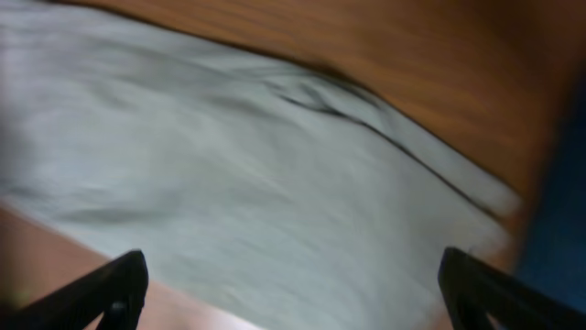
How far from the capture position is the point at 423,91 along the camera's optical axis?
309mm

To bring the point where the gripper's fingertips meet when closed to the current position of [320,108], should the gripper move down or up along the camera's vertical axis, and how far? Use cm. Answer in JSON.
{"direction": "up", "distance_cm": 9.4}

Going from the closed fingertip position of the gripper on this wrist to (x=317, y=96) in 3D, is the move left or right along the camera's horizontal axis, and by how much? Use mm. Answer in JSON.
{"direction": "right", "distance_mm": 29}

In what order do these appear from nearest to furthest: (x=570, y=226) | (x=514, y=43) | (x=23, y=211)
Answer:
1. (x=514, y=43)
2. (x=570, y=226)
3. (x=23, y=211)

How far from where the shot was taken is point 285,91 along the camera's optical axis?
0.318 m

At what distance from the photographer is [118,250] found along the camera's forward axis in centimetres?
36.9

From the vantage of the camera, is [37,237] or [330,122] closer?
[330,122]

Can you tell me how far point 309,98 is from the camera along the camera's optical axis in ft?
1.044

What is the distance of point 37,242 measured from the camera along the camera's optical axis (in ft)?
1.226

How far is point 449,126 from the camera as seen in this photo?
0.314 m

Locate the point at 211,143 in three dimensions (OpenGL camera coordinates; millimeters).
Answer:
(-89, 23, -335)

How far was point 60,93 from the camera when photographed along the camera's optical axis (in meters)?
0.334

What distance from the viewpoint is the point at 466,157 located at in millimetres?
319

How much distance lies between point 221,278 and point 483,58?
1.255ft

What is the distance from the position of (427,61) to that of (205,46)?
23.2 cm

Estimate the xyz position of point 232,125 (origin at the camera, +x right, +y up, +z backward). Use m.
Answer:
(-0.064, 0.043, -0.329)

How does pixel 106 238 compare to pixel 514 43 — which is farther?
pixel 106 238

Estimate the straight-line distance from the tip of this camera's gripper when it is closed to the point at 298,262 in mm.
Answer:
274

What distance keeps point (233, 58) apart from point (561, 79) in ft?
1.103

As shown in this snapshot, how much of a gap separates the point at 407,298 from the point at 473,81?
25.7 cm

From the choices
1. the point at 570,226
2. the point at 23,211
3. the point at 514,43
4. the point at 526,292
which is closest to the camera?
the point at 526,292

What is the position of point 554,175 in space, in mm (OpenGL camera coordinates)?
(283, -13, -316)

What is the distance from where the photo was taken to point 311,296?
0.364 meters

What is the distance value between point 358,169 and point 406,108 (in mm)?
82

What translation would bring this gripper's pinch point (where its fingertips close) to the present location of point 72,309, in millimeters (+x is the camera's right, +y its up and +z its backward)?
(-50, 1, 27)

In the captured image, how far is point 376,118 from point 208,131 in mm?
185

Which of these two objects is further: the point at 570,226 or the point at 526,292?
the point at 570,226
